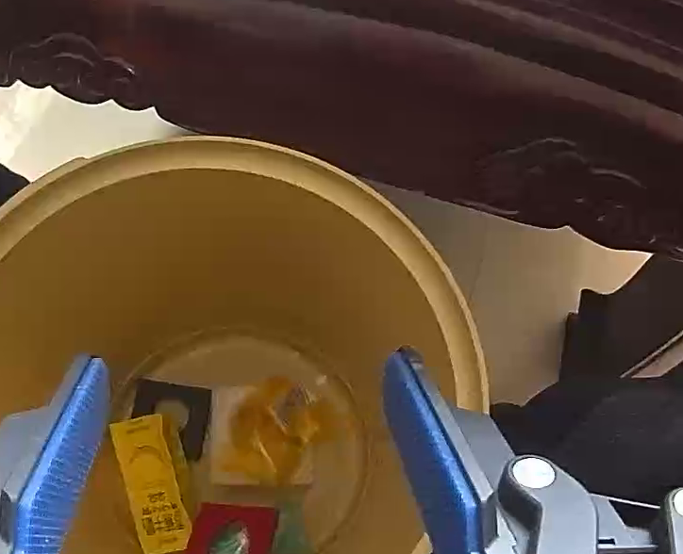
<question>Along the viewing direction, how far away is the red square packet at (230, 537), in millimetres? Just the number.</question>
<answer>408</answer>
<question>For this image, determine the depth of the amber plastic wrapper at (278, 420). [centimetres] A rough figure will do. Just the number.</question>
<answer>45</answer>
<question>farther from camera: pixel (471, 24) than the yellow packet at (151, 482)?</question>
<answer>no</answer>
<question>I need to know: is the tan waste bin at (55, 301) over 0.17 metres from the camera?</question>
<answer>yes</answer>
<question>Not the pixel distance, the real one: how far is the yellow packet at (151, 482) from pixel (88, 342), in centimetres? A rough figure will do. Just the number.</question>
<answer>13</answer>
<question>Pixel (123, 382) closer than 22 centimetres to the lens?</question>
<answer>no</answer>
